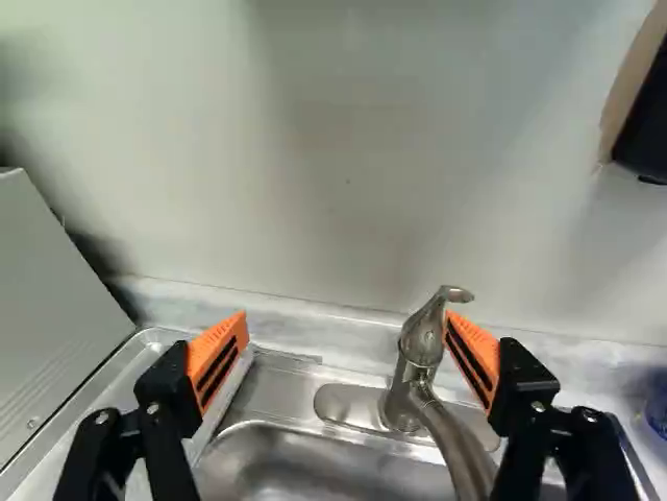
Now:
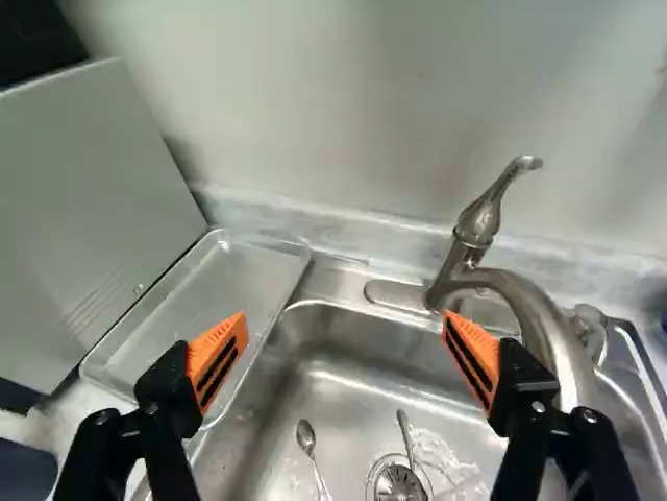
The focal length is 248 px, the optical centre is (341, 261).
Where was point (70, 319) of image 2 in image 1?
out of view
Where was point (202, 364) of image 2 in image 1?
on the gripper
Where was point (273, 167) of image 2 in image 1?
[208, 262]
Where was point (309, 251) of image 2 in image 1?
[251, 350]
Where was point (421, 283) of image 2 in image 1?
[380, 384]
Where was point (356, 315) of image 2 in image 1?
[306, 436]
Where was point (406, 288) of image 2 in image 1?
[363, 394]
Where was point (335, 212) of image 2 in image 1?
[278, 306]
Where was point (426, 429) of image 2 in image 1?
out of view
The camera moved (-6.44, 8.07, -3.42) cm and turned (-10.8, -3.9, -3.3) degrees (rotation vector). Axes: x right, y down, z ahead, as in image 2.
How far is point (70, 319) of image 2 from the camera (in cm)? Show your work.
Match in image 1: out of view, so can't triangulate
Depth ≈ 31.0 cm
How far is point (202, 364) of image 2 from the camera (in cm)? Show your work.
Match in image 1: it moves with the camera, so can't triangulate
Depth ≈ 12.5 cm
